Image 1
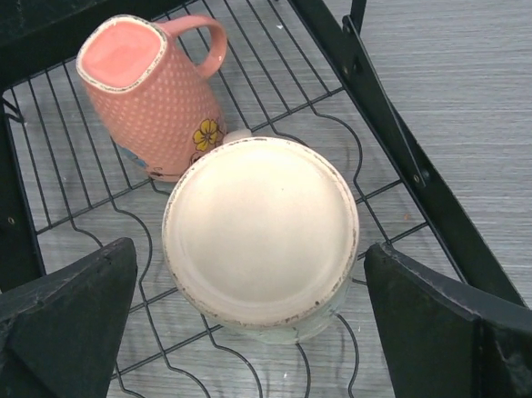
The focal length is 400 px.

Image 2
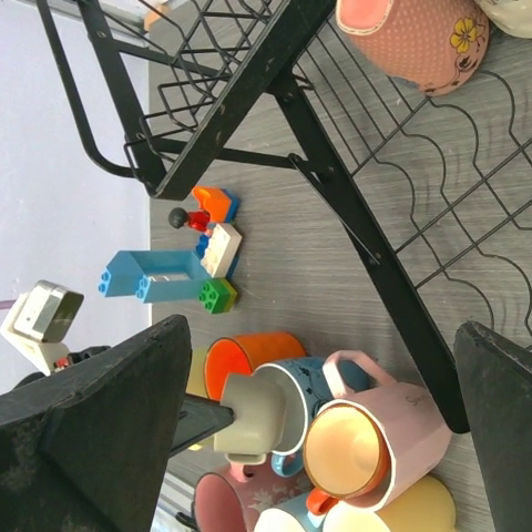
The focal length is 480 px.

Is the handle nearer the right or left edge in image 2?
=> Right
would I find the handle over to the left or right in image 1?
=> Left
